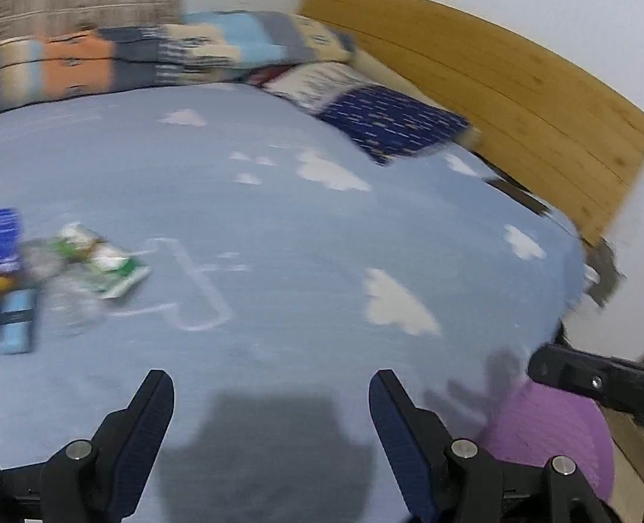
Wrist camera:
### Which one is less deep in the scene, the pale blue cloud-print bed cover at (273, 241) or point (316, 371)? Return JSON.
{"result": "point (316, 371)"}

